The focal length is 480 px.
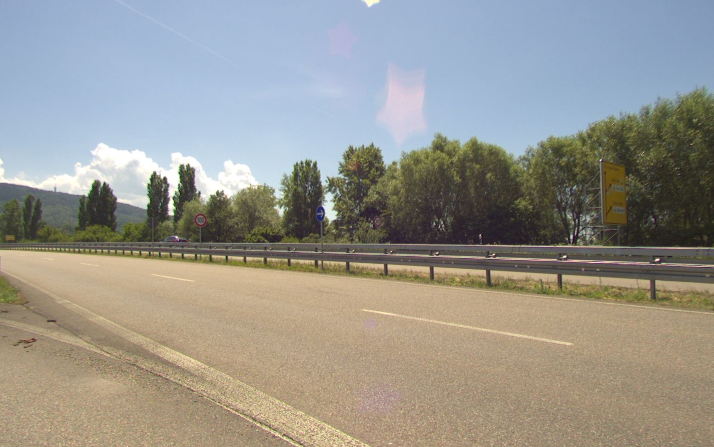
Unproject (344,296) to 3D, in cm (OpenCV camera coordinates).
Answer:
(-28, 161, 1076)

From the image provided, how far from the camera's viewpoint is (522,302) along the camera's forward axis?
9418 millimetres

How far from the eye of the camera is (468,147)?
1539 inches

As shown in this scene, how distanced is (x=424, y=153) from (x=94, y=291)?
2959 centimetres

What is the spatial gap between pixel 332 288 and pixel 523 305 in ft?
16.6

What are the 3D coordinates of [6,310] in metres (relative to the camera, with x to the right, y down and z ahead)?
(-7.12, 1.72, 9.73)

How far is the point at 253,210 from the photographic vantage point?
72.3 meters

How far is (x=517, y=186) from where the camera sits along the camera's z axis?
4049 centimetres

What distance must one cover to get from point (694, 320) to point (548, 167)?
3070 centimetres

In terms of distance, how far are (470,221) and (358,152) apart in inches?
857

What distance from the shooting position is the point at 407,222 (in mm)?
37845

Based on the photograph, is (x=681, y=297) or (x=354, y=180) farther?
(x=354, y=180)

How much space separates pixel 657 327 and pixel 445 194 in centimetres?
3094

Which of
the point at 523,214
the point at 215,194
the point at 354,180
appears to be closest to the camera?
the point at 523,214

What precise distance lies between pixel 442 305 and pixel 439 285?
3.43 metres

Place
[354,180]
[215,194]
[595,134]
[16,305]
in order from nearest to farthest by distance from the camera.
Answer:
[16,305], [595,134], [354,180], [215,194]

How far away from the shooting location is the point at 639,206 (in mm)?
28883

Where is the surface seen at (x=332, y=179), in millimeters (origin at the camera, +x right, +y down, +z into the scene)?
(-2880, -4948, 55890)

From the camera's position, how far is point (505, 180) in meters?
37.7

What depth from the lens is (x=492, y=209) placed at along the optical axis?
41873 mm

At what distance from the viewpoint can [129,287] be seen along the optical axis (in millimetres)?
13779

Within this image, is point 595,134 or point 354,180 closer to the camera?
point 595,134

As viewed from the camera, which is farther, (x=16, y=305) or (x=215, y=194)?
(x=215, y=194)
